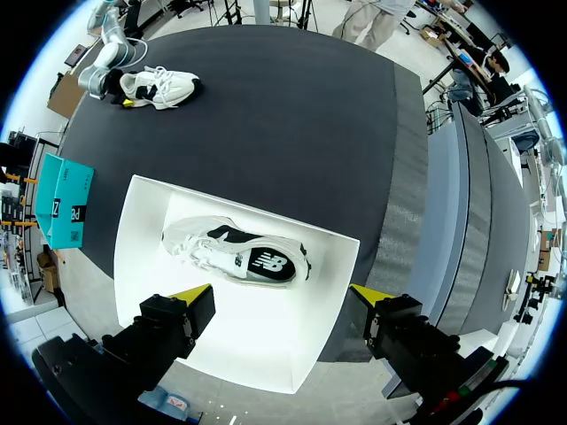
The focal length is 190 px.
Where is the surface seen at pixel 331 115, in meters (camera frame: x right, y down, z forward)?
(0.120, -0.244, 0.392)

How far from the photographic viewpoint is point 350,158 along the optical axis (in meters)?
0.387

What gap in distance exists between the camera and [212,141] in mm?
385

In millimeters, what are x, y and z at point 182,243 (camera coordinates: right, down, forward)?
(-175, 46, 298)

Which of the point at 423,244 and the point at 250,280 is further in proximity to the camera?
the point at 423,244

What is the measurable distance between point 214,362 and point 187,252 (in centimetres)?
22.6

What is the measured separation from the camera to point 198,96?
15.36 inches

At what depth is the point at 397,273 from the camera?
37.9cm

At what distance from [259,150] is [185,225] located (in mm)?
219

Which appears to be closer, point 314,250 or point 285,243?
point 285,243

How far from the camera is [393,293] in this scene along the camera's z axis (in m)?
0.378

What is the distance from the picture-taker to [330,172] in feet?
1.264

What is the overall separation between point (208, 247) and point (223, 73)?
471 mm

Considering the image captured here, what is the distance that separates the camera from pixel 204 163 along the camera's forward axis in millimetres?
383

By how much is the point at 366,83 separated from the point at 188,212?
1.930 feet

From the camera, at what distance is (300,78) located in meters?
0.395

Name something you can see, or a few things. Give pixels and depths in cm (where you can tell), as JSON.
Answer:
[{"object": "boxed shoe", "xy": [235, 251], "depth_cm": 28.5}, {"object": "grey band", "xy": [403, 178]}]

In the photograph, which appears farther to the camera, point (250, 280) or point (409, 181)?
point (409, 181)
